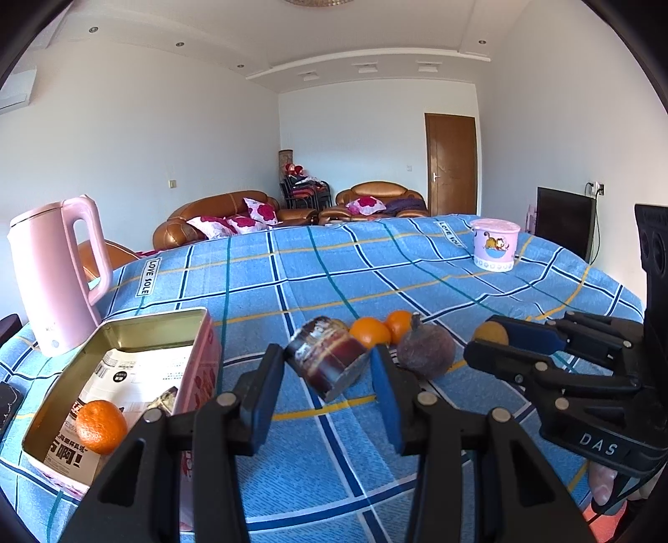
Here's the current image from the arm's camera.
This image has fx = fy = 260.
[INFO] deeper of point (340, 349) and point (288, 150): point (288, 150)
[INFO] depth at point (287, 84): 3.42 meters
[INFO] sensor-to-point (125, 180) distance: 1.69 meters
[INFO] point (365, 115) z-depth: 3.61 meters
[INFO] true distance point (287, 84) to point (340, 349): 4.91 meters
[INFO] sensor-to-point (371, 124) distance: 3.66 meters
